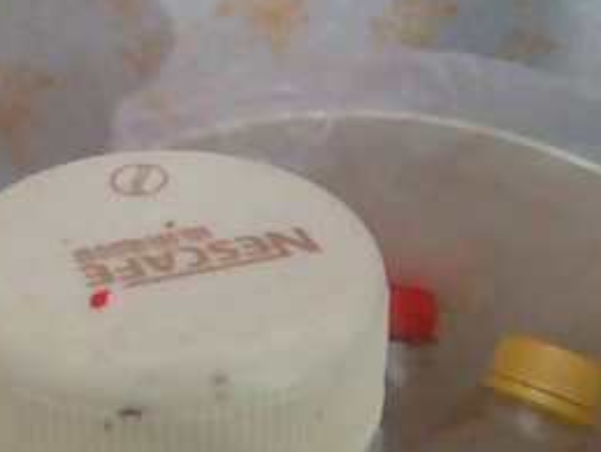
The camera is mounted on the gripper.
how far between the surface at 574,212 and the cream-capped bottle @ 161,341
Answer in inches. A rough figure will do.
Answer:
9 inches
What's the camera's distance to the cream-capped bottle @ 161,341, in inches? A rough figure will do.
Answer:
2 inches
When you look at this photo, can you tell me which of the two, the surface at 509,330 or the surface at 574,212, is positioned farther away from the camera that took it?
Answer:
the surface at 509,330
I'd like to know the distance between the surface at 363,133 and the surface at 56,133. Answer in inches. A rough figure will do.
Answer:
8 inches
